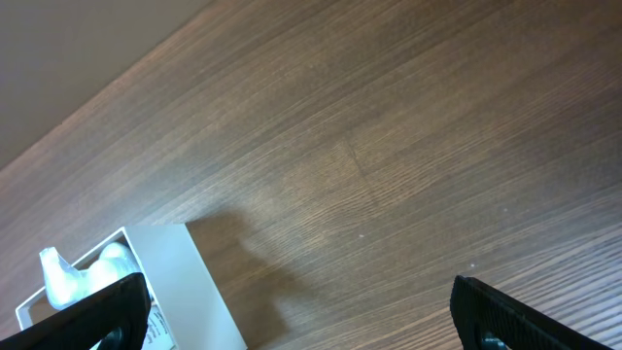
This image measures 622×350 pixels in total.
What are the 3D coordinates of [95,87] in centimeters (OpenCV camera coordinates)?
(-33.7, -13.8, 49.6)

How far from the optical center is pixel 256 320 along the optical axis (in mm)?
391

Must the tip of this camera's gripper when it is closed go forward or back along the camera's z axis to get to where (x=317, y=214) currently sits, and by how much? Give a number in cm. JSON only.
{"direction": "forward", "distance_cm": 29.0}

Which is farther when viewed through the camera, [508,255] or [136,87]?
[136,87]

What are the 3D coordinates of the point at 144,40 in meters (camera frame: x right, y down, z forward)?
(-0.243, -0.198, 0.465)

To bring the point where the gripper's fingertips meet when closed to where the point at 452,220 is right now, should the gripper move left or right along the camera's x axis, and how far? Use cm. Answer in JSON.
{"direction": "right", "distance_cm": 15.8}

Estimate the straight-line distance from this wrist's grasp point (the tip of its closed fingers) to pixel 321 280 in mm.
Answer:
295

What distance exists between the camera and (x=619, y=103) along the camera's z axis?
31.4 centimetres

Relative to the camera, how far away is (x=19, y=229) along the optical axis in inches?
20.51

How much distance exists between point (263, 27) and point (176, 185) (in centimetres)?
25.3

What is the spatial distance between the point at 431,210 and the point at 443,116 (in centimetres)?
10.8

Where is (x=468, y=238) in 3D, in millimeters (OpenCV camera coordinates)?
(172, 70, 336)

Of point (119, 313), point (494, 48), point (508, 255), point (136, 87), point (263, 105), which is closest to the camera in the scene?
point (119, 313)

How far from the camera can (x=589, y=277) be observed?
30.4 cm

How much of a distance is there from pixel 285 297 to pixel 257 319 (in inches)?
1.84

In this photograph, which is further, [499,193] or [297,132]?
[297,132]

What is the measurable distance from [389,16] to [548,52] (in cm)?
17.9

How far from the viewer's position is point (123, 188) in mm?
472

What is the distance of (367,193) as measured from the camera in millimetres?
372

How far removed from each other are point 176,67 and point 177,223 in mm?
231

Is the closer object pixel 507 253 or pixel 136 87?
pixel 507 253

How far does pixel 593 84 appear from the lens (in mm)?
322

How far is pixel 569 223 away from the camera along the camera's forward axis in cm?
31.3

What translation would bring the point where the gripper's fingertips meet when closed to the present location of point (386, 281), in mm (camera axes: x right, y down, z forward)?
(88, 86, 260)

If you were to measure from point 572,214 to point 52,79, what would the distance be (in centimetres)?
67.2

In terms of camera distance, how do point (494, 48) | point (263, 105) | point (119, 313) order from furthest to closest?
point (263, 105) > point (494, 48) > point (119, 313)

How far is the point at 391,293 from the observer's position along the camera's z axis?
0.352 meters
